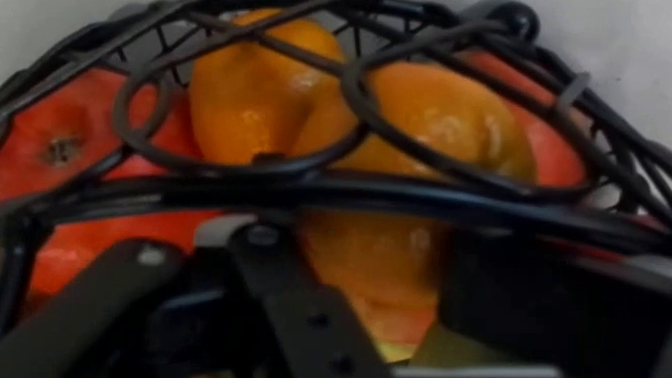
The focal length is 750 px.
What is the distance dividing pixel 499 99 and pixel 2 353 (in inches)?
4.45

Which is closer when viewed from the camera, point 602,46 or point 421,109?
point 421,109

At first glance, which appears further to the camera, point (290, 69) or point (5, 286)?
point (290, 69)

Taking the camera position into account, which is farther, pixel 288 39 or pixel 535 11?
pixel 535 11

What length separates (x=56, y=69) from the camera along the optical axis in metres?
0.202

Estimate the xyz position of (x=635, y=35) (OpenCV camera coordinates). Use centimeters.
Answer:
(8.9, -4.7, 23.9)

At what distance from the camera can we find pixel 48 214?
13.2 cm

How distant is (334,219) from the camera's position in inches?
5.72

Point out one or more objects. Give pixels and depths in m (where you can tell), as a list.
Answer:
- black wire basket [392, 194]
- red fruit [56, 136]: 0.182 m
- orange citrus fruit [373, 246]: 0.147 m

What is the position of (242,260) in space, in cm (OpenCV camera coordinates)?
(-1.5, 1.1, 12.1)

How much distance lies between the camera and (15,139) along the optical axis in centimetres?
18.2

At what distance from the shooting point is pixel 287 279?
11.4 centimetres

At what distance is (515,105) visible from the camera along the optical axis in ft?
0.578

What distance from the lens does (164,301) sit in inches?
4.39

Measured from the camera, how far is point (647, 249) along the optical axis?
13.3cm

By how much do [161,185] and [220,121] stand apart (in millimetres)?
48

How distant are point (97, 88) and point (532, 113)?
0.350 ft

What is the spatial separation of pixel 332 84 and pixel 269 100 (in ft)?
0.050
